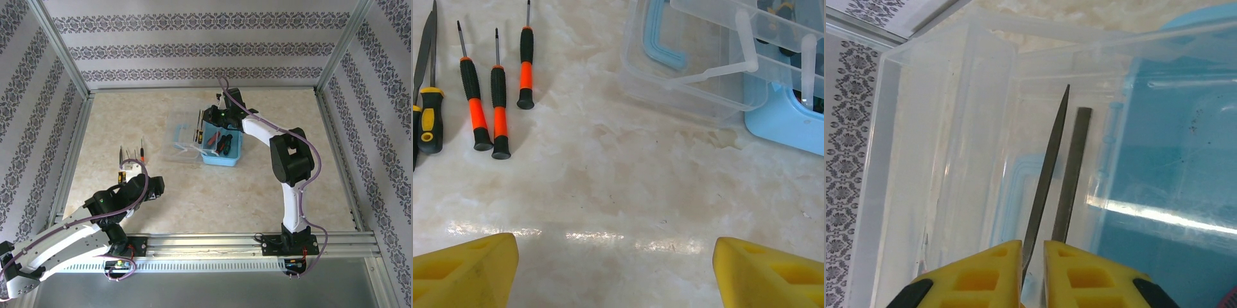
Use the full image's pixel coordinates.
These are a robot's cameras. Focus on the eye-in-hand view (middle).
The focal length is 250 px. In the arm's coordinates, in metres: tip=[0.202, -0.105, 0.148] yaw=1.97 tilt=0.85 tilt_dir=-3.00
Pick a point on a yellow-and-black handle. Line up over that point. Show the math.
Yellow-and-black handle: pixel (431, 118)
Going straight down, the gripper lands at: (572, 248)
Offset right in the picture ≈ -0.126 m
Offset up in the picture ≈ 0.102 m
Picture right, in the arm's axes = (cos(yaw), sin(yaw)) = (cos(1.97), sin(1.97)) = (-0.389, 0.921)
Picture up, in the arm's axes = (-sin(yaw), cos(yaw)) = (-0.921, -0.389)
Move = offset right · picture right + offset up · picture up = -0.126 · (-0.389, 0.921) + 0.102 · (-0.921, -0.389) = (-0.045, -0.156) m
Goal = tip + move = (0.202, -0.105) + (-0.045, -0.156) = (0.157, -0.261) m
Length of the move = √((-0.045)² + (-0.156)²) = 0.162 m
Lined up before moving (within 0.02 m)? 0.162 ≥ 0.02, so no
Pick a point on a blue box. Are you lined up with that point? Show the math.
Blue box: pixel (786, 126)
Going straight down, the gripper lands at: (572, 248)
Offset right in the picture ≈ 0.214 m
Offset up in the picture ≈ 0.124 m
Picture right, in the arm's axes = (cos(yaw), sin(yaw)) = (cos(1.97), sin(1.97)) = (-0.389, 0.921)
Picture up, in the arm's axes = (-sin(yaw), cos(yaw)) = (-0.921, -0.389)
Move = offset right · picture right + offset up · picture up = 0.214 · (-0.389, 0.921) + 0.124 · (-0.921, -0.389) = (-0.197, 0.149) m
Goal = tip + move = (0.202, -0.105) + (-0.197, 0.149) = (0.005, 0.044) m
Length of the move = √((-0.197)² + 0.149²) = 0.247 m
Lined up (within 0.02 m)? 0.247 ≥ 0.02, so no
